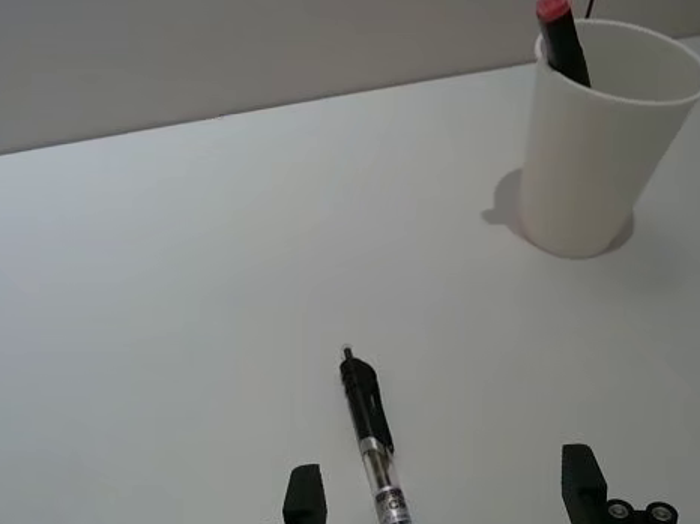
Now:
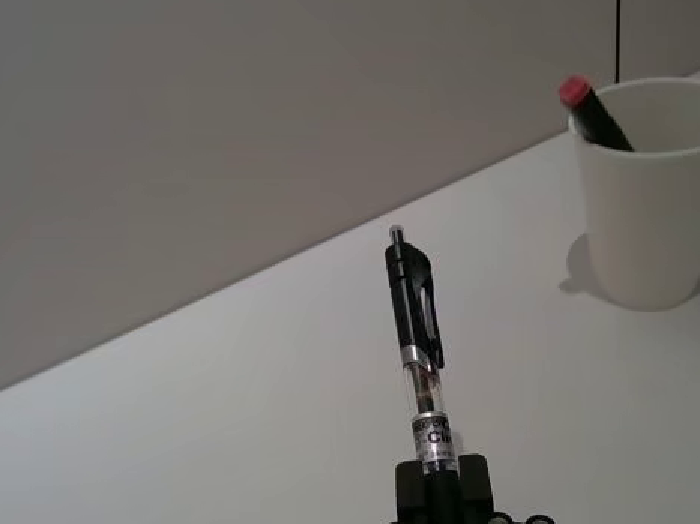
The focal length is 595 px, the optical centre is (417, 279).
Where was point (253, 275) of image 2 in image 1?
[163, 128]
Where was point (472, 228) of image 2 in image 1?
[408, 136]
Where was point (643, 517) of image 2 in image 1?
[509, 444]
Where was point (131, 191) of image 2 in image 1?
out of view
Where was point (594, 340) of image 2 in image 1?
[502, 272]
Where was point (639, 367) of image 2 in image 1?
[539, 306]
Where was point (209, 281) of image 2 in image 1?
[111, 122]
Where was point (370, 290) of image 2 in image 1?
[288, 173]
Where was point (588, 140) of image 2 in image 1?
[550, 66]
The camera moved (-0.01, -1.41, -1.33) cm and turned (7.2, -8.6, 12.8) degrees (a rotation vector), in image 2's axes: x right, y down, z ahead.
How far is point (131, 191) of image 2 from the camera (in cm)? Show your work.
Match in image 1: out of view, so can't triangulate
Depth by eye ≈ 38.3 cm
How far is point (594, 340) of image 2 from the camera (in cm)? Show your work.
Match in image 1: (502, 272)
Lens distortion: small
With the camera's turn undone = (502, 272) rotated by (-7.2, 8.6, -12.8) degrees = (600, 318)
Disparity in y = 318 - 340 = -22 px
Pixels from centre = 318 - 279 = 39 px
Depth = (focal length × move down - pixels from centre × move ahead) / disparity = (595 × (-1.41) - 39 × (-1.33)) / (-22) = (-838.95 - (-51.87)) / (-22) = -787.08 / (-22) = 35.8 cm
